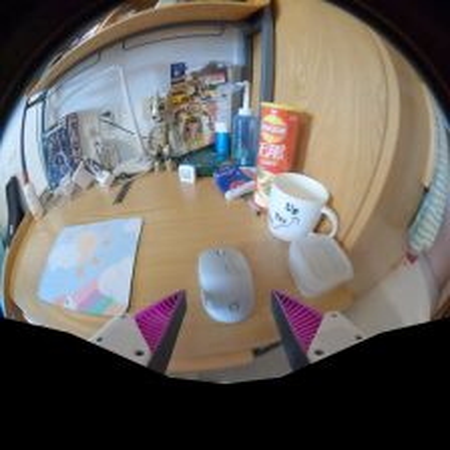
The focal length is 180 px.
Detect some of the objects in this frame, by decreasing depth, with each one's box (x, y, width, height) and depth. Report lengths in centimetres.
gold robot figurine: [149, 92, 28, 81]; 46.4 cm
white power adapter: [72, 163, 22, 26]; 42.5 cm
white power adapter: [84, 157, 31, 30]; 41.9 cm
blue pump bottle: [231, 80, 28, 87]; 41.8 cm
blue snack packet: [213, 165, 42, 36]; 40.0 cm
red chip canister: [253, 102, 48, 109]; 23.4 cm
white mug: [267, 173, 71, 68]; 22.5 cm
clear plastic container: [287, 235, 67, 62]; 19.7 cm
white computer mouse: [199, 247, 56, 76]; 18.7 cm

